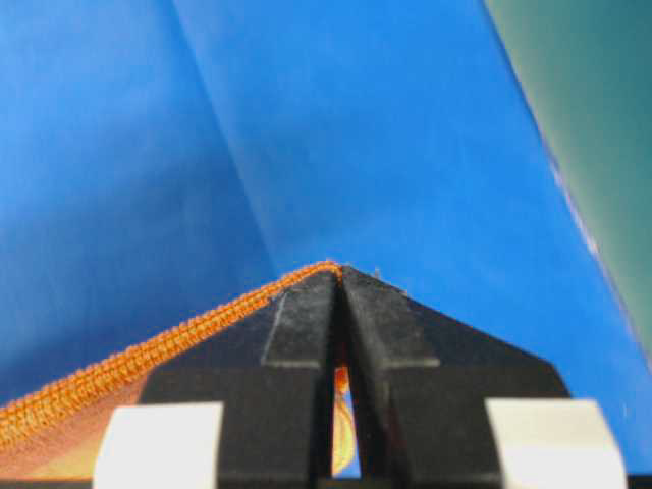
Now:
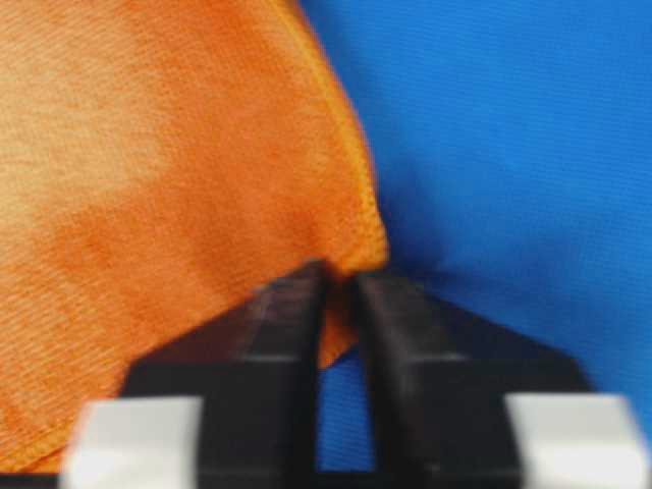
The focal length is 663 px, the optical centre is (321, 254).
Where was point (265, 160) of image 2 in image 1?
hidden
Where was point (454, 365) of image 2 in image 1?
on the gripper
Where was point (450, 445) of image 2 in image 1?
on the gripper
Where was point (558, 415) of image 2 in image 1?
on the gripper
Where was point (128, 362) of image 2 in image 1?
on the gripper
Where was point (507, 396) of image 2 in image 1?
on the gripper
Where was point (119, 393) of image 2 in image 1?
on the gripper
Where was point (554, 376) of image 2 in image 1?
on the gripper
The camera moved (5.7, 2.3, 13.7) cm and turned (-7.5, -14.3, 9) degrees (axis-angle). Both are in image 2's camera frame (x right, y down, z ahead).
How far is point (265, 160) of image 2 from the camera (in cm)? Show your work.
Match in image 1: hidden, so can't triangulate
Depth ≈ 17.4 cm
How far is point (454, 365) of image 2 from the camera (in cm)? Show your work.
Match in image 1: it moves with the camera, so can't triangulate
Depth ≈ 9.1 cm
